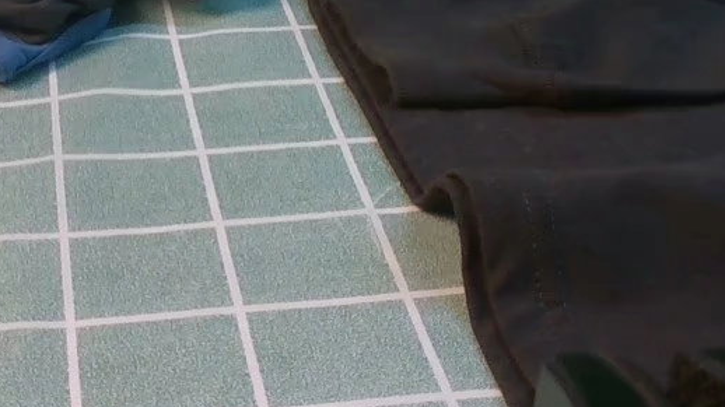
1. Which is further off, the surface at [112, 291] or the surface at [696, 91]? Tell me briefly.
Looks like the surface at [696, 91].
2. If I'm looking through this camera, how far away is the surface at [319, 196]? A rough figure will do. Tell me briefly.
Roughly 16 inches.
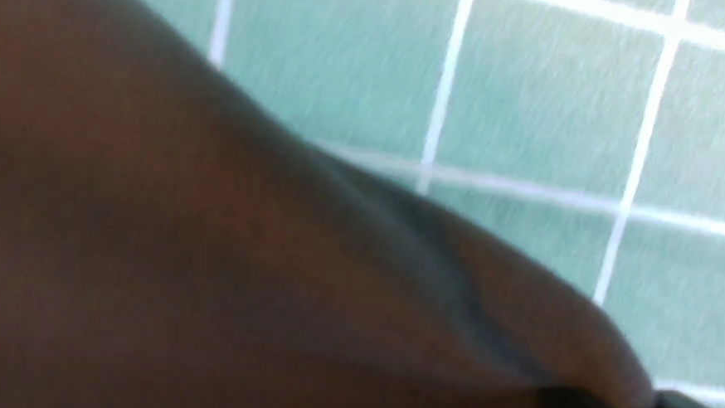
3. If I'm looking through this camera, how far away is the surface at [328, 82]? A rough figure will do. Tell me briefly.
Roughly 6 inches.
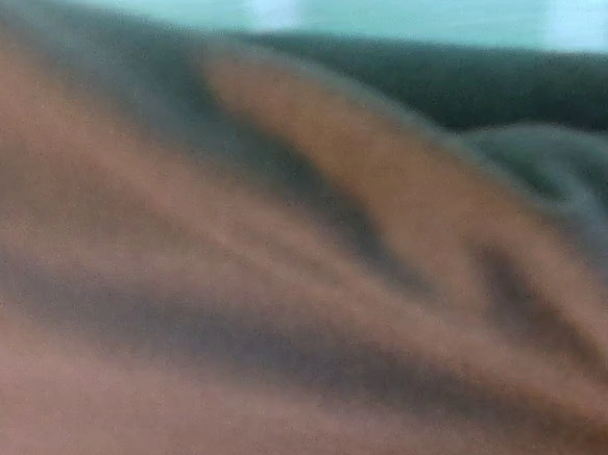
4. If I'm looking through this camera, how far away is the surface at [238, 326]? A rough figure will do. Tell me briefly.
Roughly 6 inches.
